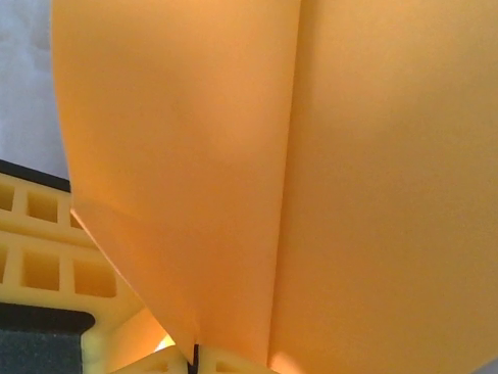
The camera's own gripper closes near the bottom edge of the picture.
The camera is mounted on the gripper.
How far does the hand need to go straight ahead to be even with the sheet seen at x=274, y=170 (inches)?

Still 0.4 in.

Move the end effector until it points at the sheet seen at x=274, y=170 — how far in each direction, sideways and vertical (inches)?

0.6 in to the right and 1.7 in up, roughly.

